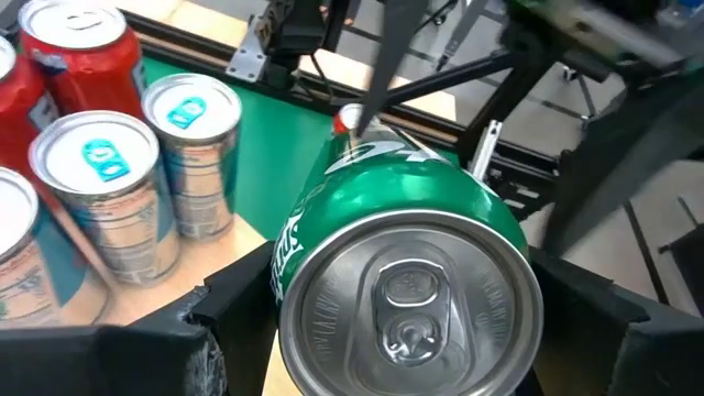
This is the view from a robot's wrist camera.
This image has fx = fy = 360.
Q: After turning the image 90 degrees clockwise, is the red can seen at (77, 36) above or below the green soda can seen at (404, 284)?
A: above
Q: Were this image turned on its side clockwise, would the green soda can seen at (404, 284) be shown above or below the red can seen at (77, 36)?
A: below
